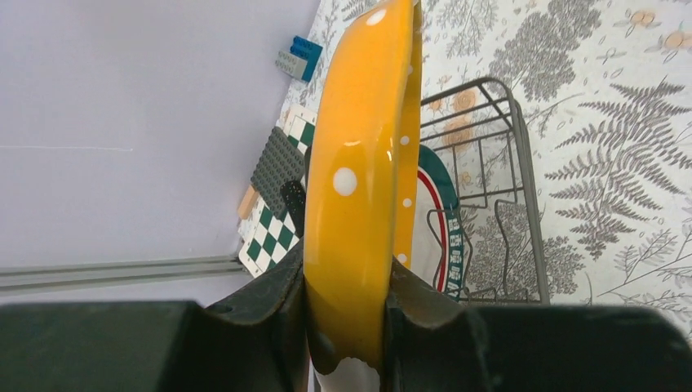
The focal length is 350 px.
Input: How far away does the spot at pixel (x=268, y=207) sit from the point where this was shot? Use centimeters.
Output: 66.5 centimeters, roughly.
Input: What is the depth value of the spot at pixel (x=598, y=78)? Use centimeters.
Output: The depth is 32.1 centimeters.
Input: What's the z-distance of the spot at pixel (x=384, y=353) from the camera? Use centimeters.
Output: 8.7 centimeters or so.
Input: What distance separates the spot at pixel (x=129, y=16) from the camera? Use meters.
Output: 0.466 meters or so.
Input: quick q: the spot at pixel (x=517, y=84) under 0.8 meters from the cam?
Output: Yes.
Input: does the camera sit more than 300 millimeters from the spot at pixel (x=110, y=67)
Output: Yes.
